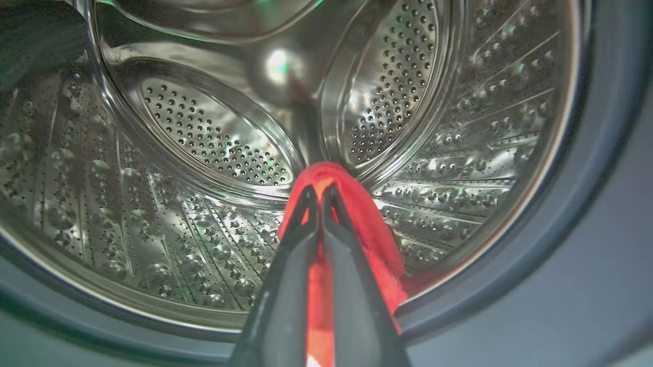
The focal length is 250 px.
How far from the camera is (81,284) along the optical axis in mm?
162

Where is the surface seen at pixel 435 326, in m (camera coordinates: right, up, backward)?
(0.082, -0.111, -0.183)

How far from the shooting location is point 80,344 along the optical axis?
0.144 meters

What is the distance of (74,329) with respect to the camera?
145 millimetres

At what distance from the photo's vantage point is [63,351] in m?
0.134

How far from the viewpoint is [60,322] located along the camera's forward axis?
14.0cm

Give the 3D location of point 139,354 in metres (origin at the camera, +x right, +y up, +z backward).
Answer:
(-0.131, -0.125, -0.170)

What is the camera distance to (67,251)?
160 millimetres

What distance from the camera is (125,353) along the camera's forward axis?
0.538 ft

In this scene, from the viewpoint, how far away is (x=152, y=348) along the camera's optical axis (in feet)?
0.585

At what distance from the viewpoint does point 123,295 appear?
0.595 feet
